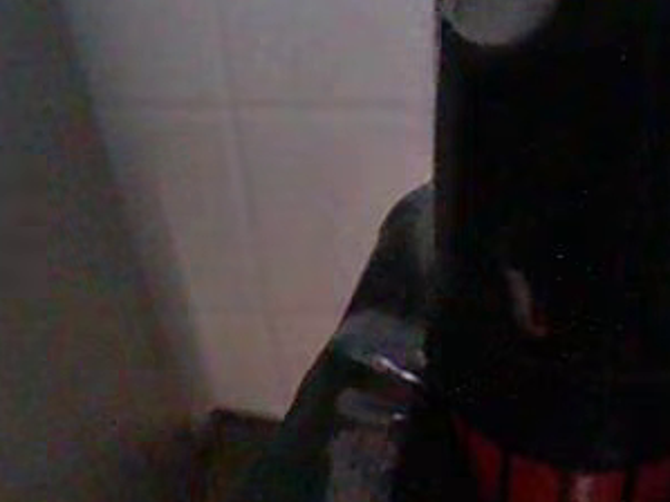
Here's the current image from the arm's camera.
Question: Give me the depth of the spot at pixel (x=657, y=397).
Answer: The depth of the spot at pixel (x=657, y=397) is 62 mm.

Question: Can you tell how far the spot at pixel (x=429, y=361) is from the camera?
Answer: The depth of the spot at pixel (x=429, y=361) is 70 mm.

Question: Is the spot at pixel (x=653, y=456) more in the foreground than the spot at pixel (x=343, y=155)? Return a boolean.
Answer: true

